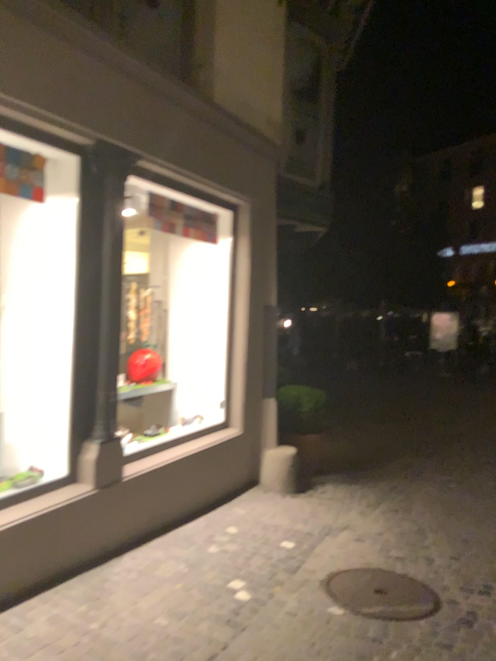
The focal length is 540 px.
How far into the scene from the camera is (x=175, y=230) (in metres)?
4.79

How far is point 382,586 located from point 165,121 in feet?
12.1

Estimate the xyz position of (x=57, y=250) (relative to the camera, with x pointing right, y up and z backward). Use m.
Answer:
(-1.26, 0.48, -3.58)

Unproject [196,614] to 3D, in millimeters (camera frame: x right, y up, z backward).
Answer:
(-290, -1666, -3096)

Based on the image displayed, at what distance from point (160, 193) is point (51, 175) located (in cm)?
100

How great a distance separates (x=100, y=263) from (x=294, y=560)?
2.54m

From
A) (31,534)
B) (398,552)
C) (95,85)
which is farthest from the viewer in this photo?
(398,552)

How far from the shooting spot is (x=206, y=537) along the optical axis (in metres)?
4.29

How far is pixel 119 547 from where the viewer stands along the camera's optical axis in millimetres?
3912

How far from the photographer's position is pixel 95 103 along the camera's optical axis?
349cm

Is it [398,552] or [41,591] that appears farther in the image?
[398,552]

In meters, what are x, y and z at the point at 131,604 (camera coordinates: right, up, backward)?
(-0.67, -1.64, -3.16)

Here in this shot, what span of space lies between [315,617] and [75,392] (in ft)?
6.69

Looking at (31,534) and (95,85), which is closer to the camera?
(31,534)

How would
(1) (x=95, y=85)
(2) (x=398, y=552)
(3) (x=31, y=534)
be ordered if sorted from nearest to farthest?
(3) (x=31, y=534) < (1) (x=95, y=85) < (2) (x=398, y=552)

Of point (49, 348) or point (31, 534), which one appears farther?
point (49, 348)

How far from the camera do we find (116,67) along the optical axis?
11.9 feet

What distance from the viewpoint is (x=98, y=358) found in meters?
3.68

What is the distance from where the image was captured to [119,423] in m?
4.89

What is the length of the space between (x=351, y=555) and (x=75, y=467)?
2139mm

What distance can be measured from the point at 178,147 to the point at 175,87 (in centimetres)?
53

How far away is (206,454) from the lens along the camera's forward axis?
4957 millimetres

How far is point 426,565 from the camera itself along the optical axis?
3.92 metres
